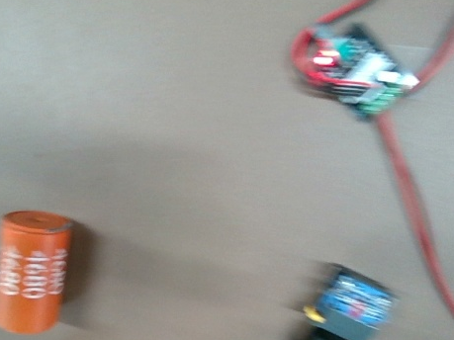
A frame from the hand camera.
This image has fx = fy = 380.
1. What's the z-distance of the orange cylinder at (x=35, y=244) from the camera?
~10 inches
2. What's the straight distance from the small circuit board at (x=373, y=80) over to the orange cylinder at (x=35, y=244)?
~9 inches
